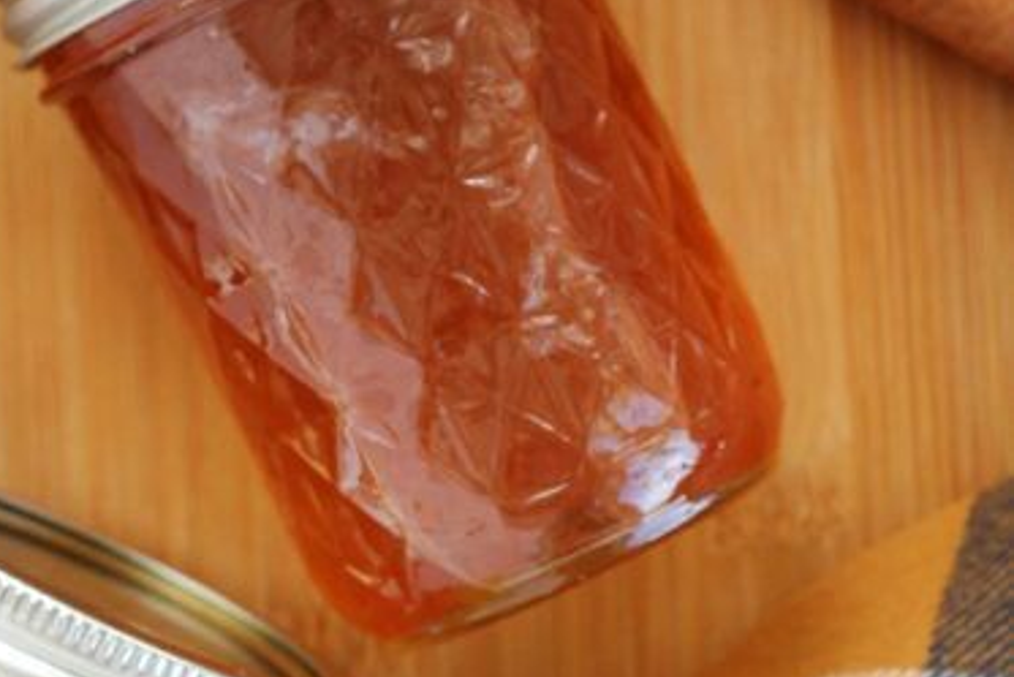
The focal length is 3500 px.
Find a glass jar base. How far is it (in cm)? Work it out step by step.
Position in the image: (583, 561)
Opposite edges: (417, 637), (762, 474)
Apparent size = √((762 − 417)² + (637 − 474)²) = 382 px
Actual size ≈ 4.9 cm
Distance = focal length × actual size ÷ apparent size = 3500 × 4.9 ÷ 382 = 44.9 cm
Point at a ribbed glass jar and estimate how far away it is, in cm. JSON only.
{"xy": [406, 183], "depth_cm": 43.2}
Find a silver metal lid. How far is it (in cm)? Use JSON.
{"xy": [82, 643], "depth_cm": 42.2}
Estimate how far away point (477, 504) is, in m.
0.438
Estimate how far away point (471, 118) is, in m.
0.432
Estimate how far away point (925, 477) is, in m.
0.488
